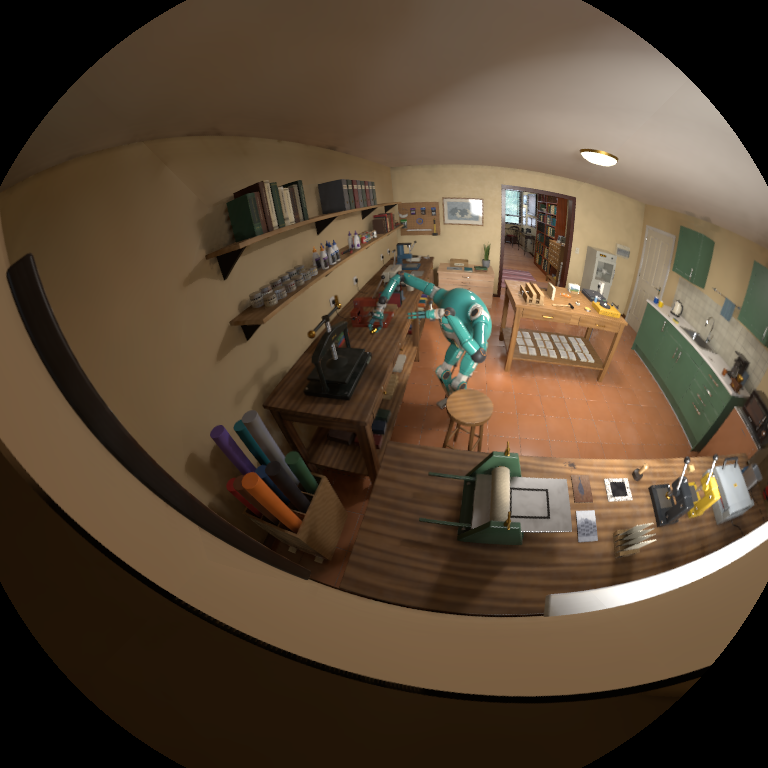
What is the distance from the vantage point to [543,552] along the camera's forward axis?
0.698m

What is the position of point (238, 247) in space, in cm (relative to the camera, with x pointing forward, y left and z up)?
(87.7, 61.6, 57.8)

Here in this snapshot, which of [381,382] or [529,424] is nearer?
[381,382]

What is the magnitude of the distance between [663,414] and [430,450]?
3.330 m

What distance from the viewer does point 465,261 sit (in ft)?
13.625

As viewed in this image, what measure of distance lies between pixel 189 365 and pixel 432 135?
8.117ft

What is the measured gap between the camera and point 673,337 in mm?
1822

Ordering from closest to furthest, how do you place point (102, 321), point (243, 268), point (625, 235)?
point (102, 321) → point (243, 268) → point (625, 235)

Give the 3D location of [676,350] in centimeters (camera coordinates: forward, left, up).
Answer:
(175.1, -369.7, 42.3)

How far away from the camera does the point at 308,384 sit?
5.049 feet

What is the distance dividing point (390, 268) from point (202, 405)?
2494 mm

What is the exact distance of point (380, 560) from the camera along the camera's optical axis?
78.7 centimetres

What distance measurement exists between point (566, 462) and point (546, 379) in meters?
1.999

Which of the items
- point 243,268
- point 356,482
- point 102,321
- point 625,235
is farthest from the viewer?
point 625,235

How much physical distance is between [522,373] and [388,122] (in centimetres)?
280.5

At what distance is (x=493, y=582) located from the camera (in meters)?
0.661

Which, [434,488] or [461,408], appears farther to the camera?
[461,408]

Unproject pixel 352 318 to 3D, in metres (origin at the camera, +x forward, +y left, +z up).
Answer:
(2.048, 0.254, 0.529)

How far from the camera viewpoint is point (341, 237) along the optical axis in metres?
2.256

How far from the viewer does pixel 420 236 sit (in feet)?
13.518

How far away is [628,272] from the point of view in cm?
309.9

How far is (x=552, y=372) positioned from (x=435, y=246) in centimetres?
297.8

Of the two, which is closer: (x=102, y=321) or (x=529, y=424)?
(x=102, y=321)
